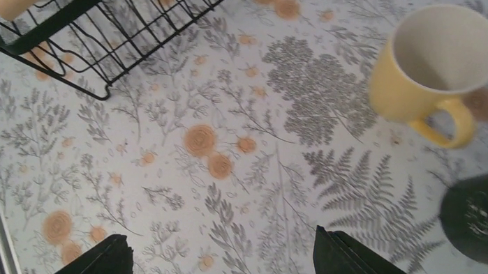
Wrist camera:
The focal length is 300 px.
1. Answer with one object name: which is farther from the gripper's fingertips, the floral cloth at <237, 150> or the yellow mug?
yellow mug
2. which way from the glossy handle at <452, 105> are the jaws in the image, right or left?
left
3. With the floral cloth at <237, 150> as the destination, does the glossy handle travel closer to the camera or farther from the camera?
farther
